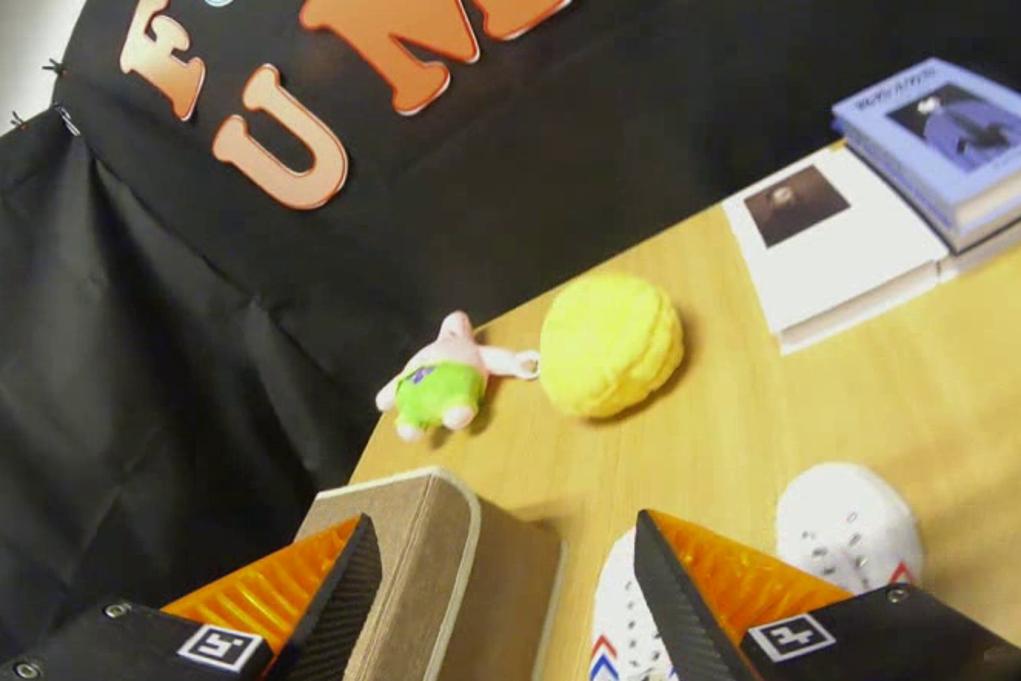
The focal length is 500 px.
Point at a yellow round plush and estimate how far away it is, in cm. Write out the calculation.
Position in the image: (610, 332)
Opposite edges: (539, 345), (682, 345)
Apparent size = 682 − 539 = 143 px
True size ≈ 13.9 cm
Depth = focal length × true size / apparent size = 500 × 13.9 / 143 = 48.6 cm
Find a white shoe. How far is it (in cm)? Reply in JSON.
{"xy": [850, 540], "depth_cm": 21.7}
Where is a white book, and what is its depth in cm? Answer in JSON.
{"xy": [843, 251], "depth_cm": 38.8}
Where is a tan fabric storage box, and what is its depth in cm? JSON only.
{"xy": [447, 601], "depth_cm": 28.1}
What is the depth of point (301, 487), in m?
1.072
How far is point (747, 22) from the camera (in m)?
0.498
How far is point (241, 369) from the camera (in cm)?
108.5
